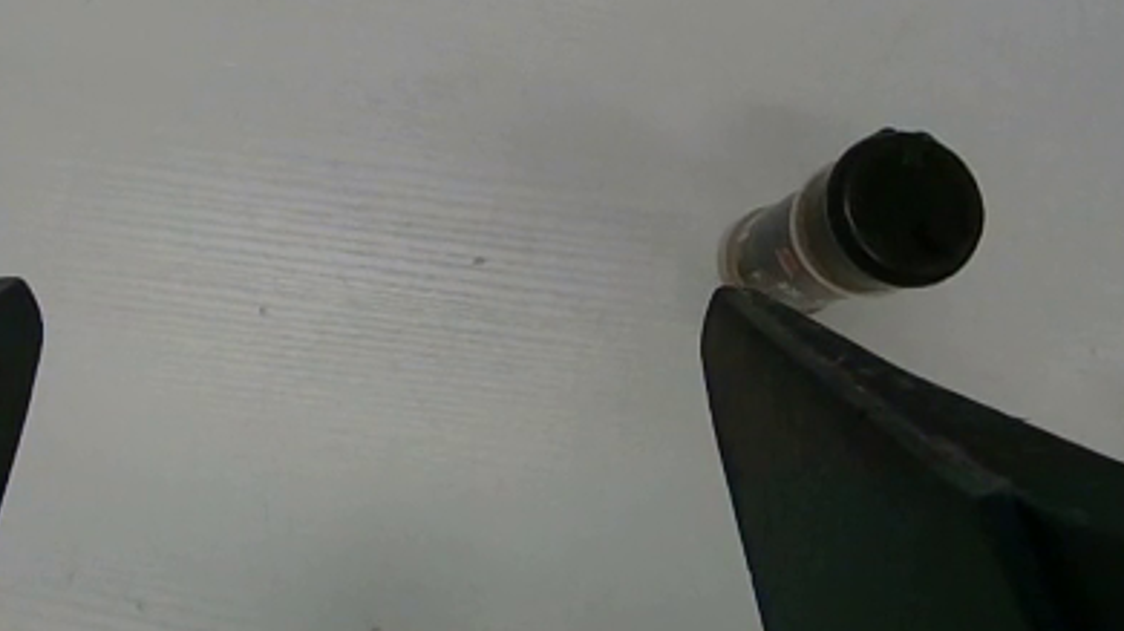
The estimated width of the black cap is 1.6 inches.
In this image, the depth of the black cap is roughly 11.2 inches.
